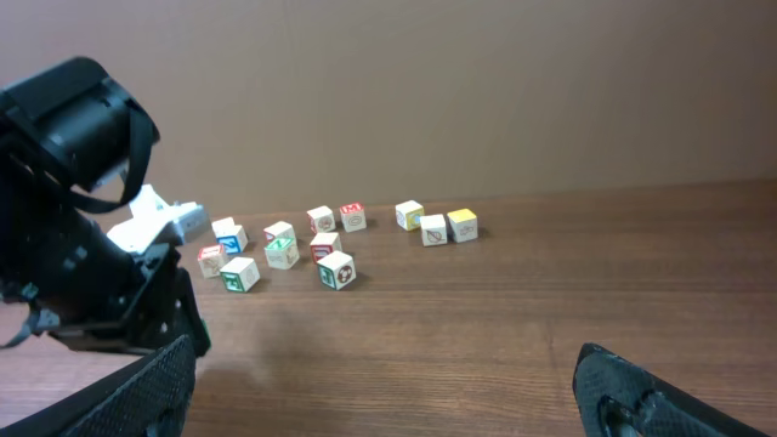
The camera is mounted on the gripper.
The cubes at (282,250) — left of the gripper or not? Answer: Yes
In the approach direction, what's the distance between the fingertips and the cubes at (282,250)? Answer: 0.359 meters
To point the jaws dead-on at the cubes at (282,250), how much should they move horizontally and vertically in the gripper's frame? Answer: Left 0.131 meters, down 0.172 meters
